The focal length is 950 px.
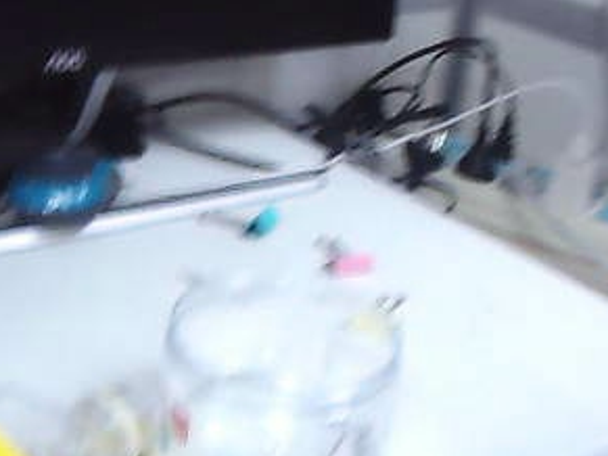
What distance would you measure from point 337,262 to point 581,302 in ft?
0.503

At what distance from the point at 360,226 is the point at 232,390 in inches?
11.40

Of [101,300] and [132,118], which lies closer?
[101,300]

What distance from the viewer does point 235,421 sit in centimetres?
37.2

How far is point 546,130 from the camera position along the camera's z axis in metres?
0.917

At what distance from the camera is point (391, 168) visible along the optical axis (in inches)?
31.68

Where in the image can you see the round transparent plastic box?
[281,400]

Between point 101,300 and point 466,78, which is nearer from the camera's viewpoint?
point 101,300

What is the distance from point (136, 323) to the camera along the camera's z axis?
1.655 ft

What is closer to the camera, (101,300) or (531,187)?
(101,300)

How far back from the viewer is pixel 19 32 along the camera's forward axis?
1.871 ft

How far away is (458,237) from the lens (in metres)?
0.645

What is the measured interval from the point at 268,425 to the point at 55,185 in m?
0.253

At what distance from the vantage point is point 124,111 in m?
0.727

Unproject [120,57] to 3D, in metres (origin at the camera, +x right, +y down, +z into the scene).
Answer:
(-0.115, -0.106, 0.618)

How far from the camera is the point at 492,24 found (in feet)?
3.107

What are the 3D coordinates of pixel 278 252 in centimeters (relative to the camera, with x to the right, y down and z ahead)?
(-1.6, 1.5, 59.6)

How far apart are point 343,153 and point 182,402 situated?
404 millimetres
